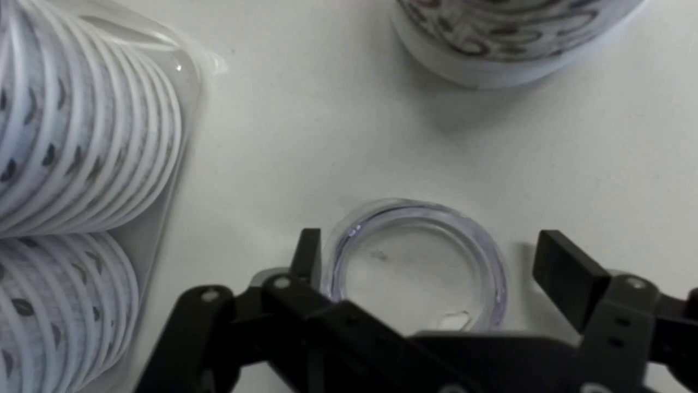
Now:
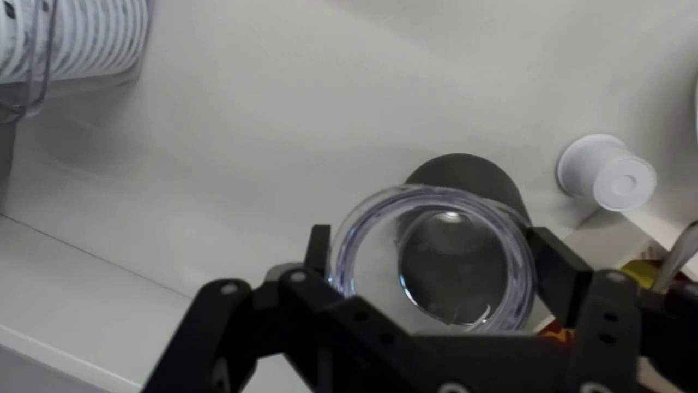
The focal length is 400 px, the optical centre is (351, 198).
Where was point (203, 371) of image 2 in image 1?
on the gripper
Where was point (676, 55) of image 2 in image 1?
out of view
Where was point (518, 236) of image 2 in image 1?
moved
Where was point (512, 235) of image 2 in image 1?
moved
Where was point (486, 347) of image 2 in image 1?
on the gripper
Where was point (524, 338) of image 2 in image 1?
on the gripper
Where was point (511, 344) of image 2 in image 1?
on the gripper
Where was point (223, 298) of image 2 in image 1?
on the gripper
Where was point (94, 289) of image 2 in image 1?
out of view
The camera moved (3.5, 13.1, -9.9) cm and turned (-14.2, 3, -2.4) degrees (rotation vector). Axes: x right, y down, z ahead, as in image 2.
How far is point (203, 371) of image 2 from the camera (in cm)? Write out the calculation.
In image 1: it moves with the camera, so can't triangulate
Depth by eye ≈ 8.2 cm
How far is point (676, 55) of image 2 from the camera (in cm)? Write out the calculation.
In image 1: out of view, so can't triangulate
Depth by eye ≈ 27.0 cm
